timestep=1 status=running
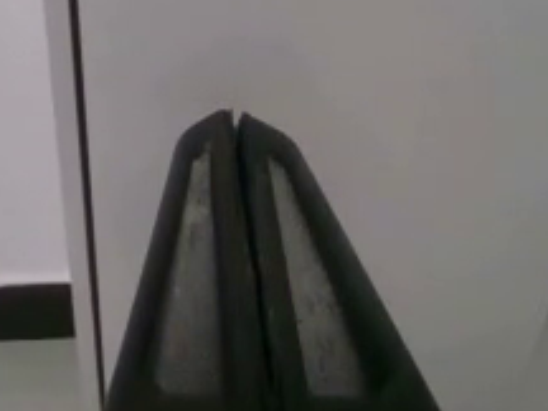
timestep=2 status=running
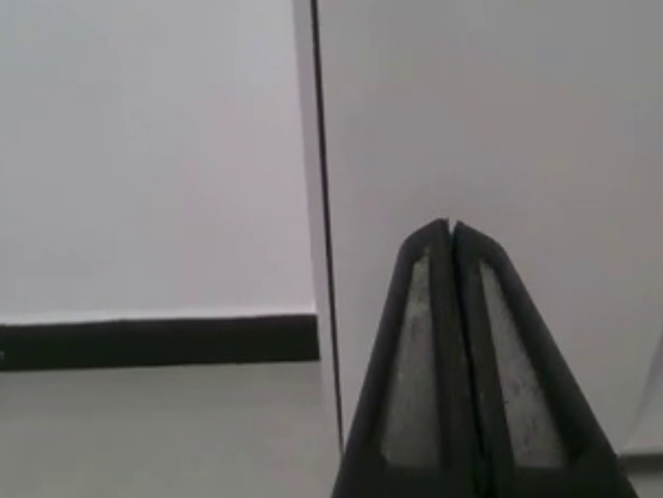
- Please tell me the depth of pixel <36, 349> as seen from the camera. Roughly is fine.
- Around 0.97 m.
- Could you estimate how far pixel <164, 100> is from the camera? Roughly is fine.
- Roughly 0.79 m.
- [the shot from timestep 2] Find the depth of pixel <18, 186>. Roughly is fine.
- Around 0.85 m.
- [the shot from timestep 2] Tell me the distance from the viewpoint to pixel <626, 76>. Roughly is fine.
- About 0.45 m from the camera.
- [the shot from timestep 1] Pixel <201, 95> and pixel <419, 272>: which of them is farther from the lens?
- Pixel <419, 272> is the farther one.
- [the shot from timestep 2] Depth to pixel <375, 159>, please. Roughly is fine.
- It's 0.47 m away.
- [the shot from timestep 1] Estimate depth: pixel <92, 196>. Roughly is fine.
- About 0.39 m from the camera.
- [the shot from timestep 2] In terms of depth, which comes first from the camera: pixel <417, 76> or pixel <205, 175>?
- Going with pixel <417, 76>.
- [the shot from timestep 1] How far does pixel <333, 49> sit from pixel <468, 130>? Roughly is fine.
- approx 0.09 m
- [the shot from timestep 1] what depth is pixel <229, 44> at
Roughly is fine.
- Approximately 0.36 m.
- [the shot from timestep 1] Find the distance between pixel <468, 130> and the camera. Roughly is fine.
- Somewhere near 0.42 m.
